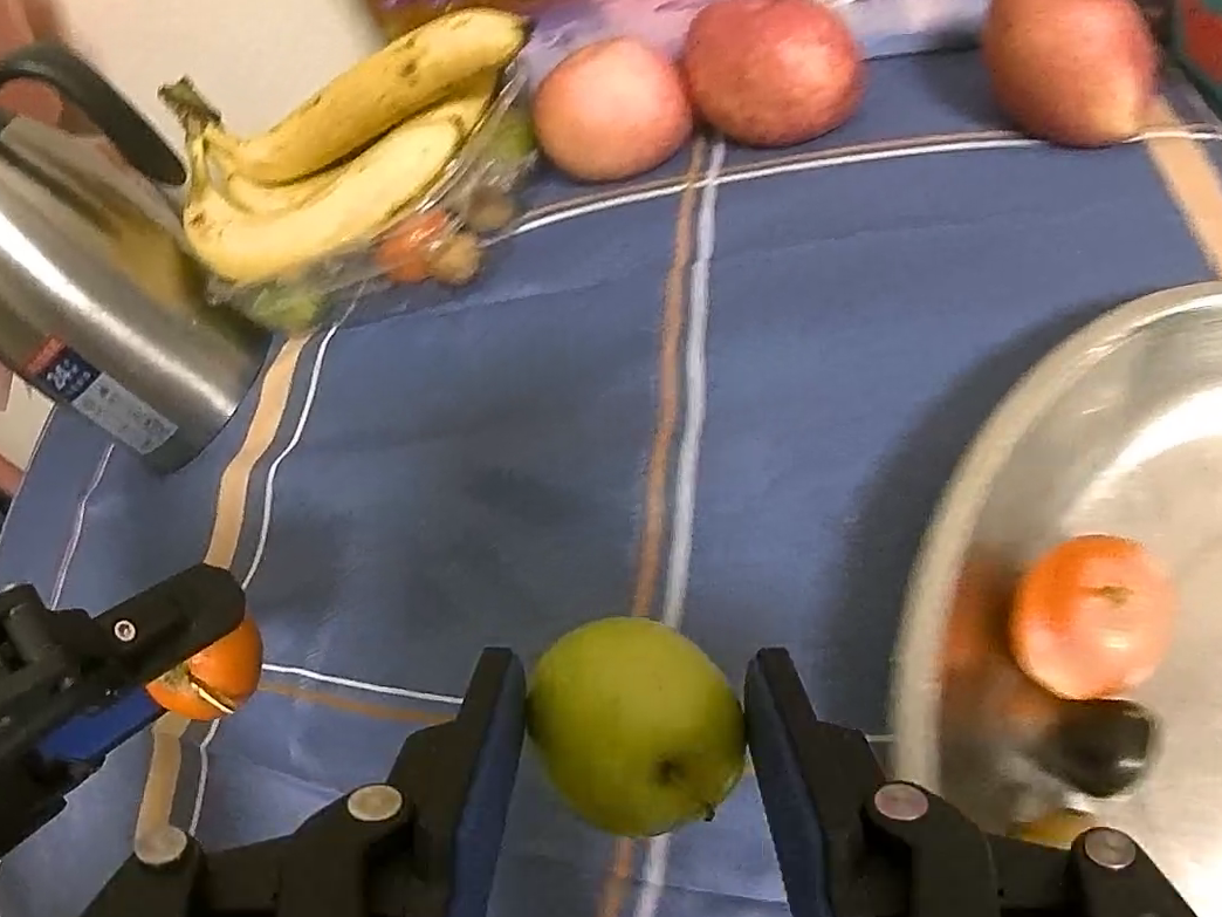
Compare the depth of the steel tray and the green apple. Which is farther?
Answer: steel tray
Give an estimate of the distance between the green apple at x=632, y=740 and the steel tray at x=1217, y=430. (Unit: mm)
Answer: 188
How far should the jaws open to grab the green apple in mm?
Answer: 34
